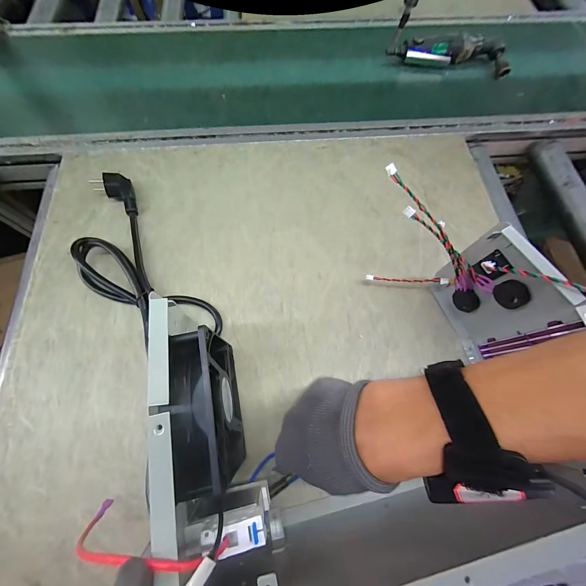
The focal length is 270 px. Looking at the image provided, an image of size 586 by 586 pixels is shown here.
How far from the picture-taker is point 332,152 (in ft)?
1.53

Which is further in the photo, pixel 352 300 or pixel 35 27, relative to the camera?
pixel 35 27

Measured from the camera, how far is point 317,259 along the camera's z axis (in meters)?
0.39

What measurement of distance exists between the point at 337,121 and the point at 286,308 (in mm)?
379

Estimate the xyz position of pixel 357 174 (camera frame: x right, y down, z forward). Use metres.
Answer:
(0.108, -0.198, 0.445)

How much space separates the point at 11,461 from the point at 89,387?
101 mm

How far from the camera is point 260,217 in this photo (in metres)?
0.41

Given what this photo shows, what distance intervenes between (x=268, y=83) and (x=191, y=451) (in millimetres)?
631

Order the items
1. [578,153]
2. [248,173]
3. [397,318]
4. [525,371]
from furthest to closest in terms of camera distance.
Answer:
[578,153] > [248,173] > [397,318] > [525,371]

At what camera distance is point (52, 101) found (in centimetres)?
57.9

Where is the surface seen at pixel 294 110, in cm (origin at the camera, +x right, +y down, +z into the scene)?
(0.3, -34.9, 50.8)

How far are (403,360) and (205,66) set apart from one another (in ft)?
2.19

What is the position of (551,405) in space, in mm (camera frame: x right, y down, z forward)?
(123, 53, 127)

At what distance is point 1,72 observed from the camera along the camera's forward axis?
1.845 feet

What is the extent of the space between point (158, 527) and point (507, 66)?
85.3cm

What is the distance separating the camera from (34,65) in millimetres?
573

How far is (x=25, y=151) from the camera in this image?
0.46m

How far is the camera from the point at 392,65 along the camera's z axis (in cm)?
55.7

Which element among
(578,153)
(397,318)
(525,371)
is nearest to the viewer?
(525,371)

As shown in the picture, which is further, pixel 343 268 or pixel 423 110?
pixel 423 110

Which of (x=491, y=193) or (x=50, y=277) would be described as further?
(x=491, y=193)

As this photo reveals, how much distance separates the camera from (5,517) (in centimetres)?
28.2

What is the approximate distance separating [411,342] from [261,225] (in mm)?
271
